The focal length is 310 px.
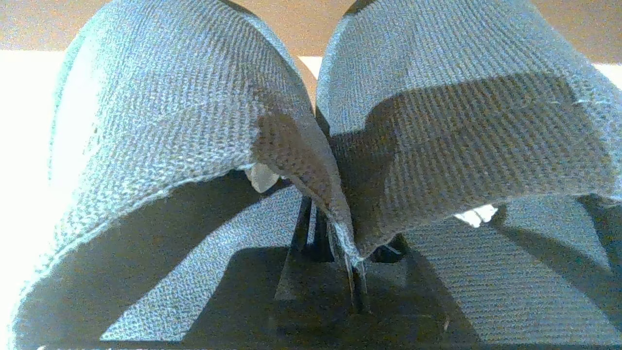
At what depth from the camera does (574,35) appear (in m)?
0.219

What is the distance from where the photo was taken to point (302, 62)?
22.2 centimetres

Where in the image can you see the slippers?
[311, 121]
